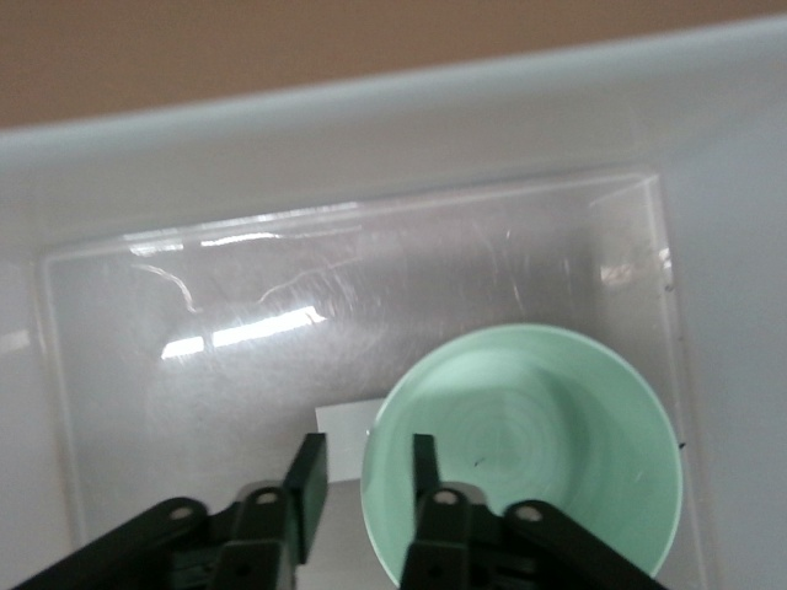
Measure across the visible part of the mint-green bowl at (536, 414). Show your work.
Physical span ≈ 12.1 cm
Opposite edges: (364, 457), (676, 446)
Span in pixels = √((676 - 364)² + (457 - 446)²) = 312 px
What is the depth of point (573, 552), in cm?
9.6
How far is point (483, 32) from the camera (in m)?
0.228
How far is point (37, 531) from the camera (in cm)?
20.7
